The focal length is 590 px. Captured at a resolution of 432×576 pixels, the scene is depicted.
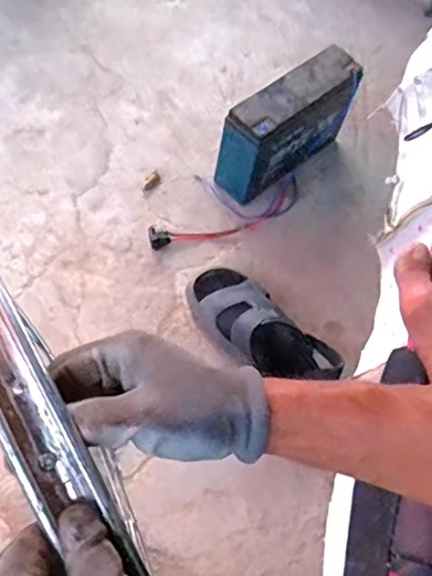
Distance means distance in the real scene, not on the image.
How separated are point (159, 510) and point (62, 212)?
509 millimetres

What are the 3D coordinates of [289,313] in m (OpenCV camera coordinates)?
(0.113, 0.039, 0.917)

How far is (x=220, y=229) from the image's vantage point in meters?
1.010

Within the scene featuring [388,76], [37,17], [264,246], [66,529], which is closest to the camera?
[66,529]

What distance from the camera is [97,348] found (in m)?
0.341

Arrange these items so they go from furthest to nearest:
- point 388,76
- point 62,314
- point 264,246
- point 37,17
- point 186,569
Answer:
point 388,76, point 37,17, point 264,246, point 62,314, point 186,569

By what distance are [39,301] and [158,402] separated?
62.6 centimetres

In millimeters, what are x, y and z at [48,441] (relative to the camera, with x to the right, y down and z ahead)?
(-91, 84, 318)

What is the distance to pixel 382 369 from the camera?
0.634 m

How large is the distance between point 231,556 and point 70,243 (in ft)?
1.715

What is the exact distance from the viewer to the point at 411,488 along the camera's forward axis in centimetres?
35.5

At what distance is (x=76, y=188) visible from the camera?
1019mm

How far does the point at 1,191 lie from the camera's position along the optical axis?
39.49 inches

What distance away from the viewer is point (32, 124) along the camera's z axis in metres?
1.081

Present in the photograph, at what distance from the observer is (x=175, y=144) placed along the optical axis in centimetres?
110.6

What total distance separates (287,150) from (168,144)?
0.228 m

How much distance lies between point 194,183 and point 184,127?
152mm

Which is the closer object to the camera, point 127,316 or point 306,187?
point 127,316

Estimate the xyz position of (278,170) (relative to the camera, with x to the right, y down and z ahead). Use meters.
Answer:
(0.105, -0.199, 1.025)

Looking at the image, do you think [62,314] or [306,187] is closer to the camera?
[62,314]

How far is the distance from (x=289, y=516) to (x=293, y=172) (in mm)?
591

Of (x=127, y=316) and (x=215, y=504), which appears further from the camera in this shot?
(x=127, y=316)

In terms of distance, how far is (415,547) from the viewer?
0.474m
